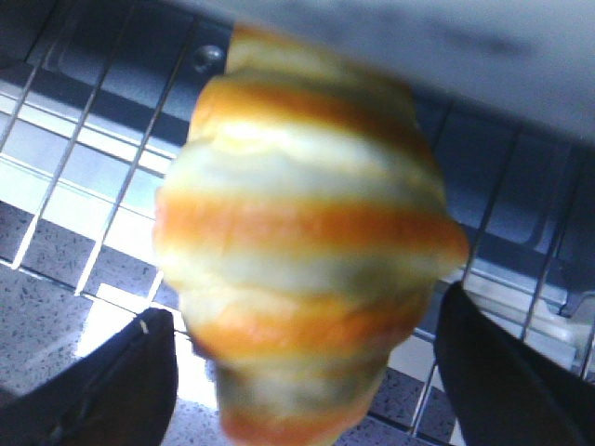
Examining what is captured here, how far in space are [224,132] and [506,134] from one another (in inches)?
5.51

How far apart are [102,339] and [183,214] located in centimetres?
14.0

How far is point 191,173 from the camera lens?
0.358 ft

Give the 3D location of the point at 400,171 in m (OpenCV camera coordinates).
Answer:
(0.024, -0.009, 0.105)

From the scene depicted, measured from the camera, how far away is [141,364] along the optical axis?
9.4 cm

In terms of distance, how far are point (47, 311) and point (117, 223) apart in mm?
70

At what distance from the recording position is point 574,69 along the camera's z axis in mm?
96

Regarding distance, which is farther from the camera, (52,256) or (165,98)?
(52,256)

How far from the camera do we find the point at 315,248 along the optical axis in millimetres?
98

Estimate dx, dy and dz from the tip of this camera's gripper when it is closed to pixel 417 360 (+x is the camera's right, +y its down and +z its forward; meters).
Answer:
(0.053, 0.035, 0.091)

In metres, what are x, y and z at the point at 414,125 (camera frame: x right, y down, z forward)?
(0.030, -0.022, 0.117)

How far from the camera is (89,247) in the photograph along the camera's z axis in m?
0.227

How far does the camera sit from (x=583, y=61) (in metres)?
0.093

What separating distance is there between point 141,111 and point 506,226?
15.9 centimetres

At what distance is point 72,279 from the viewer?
224 mm

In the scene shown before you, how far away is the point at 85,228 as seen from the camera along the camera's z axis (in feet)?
0.623

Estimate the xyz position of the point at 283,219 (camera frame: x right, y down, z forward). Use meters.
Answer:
(-0.003, 0.002, 0.102)

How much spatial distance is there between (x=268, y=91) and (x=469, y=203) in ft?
0.380

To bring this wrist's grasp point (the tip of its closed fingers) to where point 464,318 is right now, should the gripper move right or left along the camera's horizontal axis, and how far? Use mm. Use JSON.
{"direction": "right", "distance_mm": 34}

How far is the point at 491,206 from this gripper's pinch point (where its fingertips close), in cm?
11.1

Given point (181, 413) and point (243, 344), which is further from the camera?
point (181, 413)

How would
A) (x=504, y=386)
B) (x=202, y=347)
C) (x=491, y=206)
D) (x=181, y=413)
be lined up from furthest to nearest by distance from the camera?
1. (x=181, y=413)
2. (x=491, y=206)
3. (x=202, y=347)
4. (x=504, y=386)

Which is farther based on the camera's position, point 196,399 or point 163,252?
point 196,399

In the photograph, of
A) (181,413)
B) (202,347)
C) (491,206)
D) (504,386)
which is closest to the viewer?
(504,386)

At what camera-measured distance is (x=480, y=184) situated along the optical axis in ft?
0.628

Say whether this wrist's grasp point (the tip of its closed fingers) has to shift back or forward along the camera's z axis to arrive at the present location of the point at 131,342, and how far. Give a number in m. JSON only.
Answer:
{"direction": "back", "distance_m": 0.023}

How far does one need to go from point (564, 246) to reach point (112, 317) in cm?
20.1
